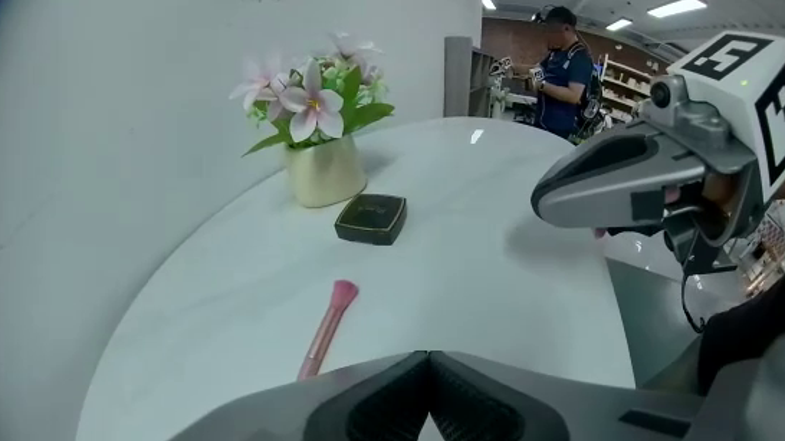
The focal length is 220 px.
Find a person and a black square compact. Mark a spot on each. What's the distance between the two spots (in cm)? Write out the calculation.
Person: at (561, 73), depth: about 112.6 cm
Black square compact: at (371, 220), depth: about 20.9 cm
Offset across the image: about 158.0 cm
Depth offset = 112.6 - 20.9 = 91.7 cm
Distance = sqrt(offset across the image^2 + depth offset^2) = sqrt(158.0^2 + 91.7^2) = 182.7 cm
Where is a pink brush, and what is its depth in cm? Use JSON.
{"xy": [328, 326], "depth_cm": 15.1}
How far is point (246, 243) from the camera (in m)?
0.220
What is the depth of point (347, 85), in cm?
18.5
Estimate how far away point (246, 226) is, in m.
0.245
